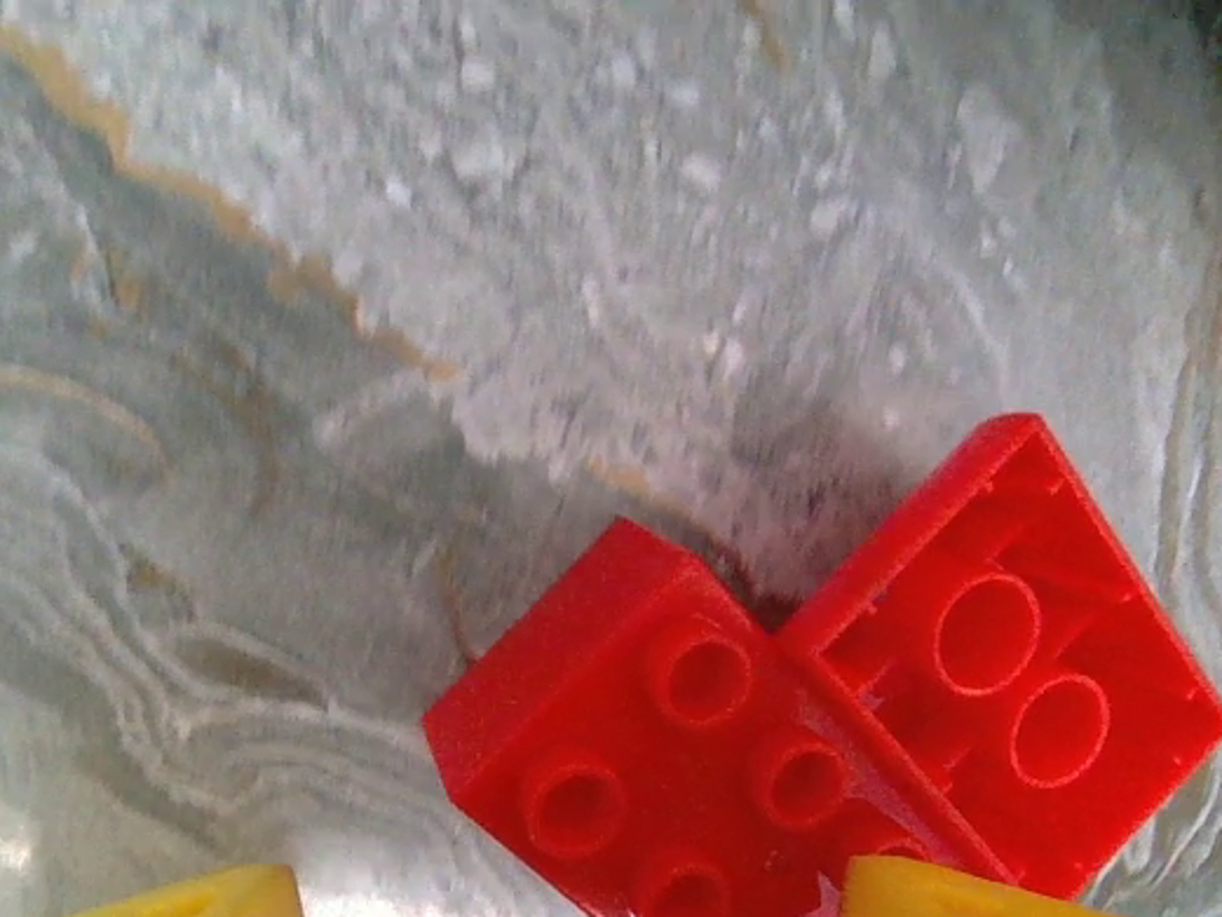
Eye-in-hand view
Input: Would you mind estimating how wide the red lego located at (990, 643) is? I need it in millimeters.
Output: 31 mm
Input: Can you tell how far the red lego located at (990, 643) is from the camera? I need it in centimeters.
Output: 9.5 cm
